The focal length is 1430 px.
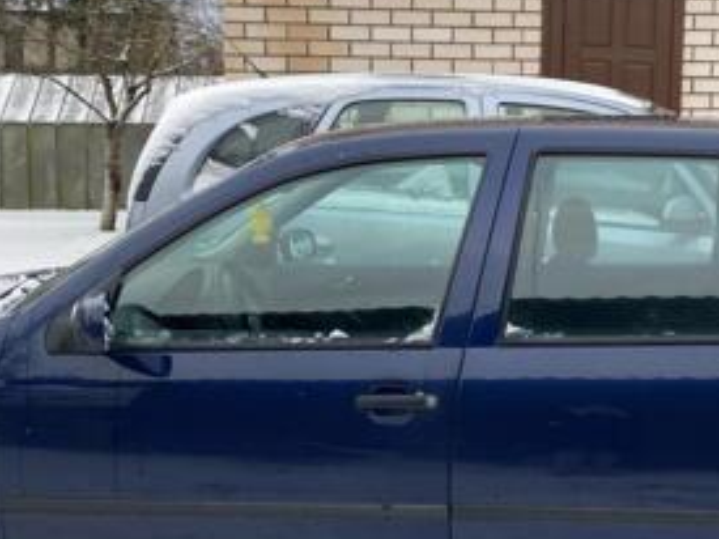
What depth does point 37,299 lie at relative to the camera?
3.83m

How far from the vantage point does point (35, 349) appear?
374 cm

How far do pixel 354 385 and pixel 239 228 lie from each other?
0.54m

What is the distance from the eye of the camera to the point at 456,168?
3767 millimetres

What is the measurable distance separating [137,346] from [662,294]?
4.41ft

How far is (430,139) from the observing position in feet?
12.5

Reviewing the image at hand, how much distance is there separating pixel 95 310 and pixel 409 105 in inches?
154

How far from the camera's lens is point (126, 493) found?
3698 mm

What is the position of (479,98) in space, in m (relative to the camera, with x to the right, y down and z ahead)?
(0.61, -0.87, 7.24)

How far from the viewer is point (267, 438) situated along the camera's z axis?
361cm

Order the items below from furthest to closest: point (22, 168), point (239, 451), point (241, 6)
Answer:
point (22, 168)
point (241, 6)
point (239, 451)

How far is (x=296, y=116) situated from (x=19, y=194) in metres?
21.5

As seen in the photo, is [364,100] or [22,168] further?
[22,168]

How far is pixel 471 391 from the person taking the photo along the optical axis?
351 cm

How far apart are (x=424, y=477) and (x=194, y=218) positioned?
905 mm

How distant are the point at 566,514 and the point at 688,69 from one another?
7280 mm

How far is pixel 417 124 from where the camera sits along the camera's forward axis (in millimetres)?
3950

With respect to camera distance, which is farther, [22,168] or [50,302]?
[22,168]

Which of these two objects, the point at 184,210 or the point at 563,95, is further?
the point at 563,95

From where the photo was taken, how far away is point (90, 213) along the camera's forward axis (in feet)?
89.2

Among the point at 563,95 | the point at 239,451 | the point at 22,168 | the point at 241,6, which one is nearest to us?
the point at 239,451

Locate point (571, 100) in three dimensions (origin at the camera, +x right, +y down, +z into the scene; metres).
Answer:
(1.06, -0.84, 7.10)

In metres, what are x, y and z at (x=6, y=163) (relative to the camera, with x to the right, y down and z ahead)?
(-6.74, -2.03, 27.94)
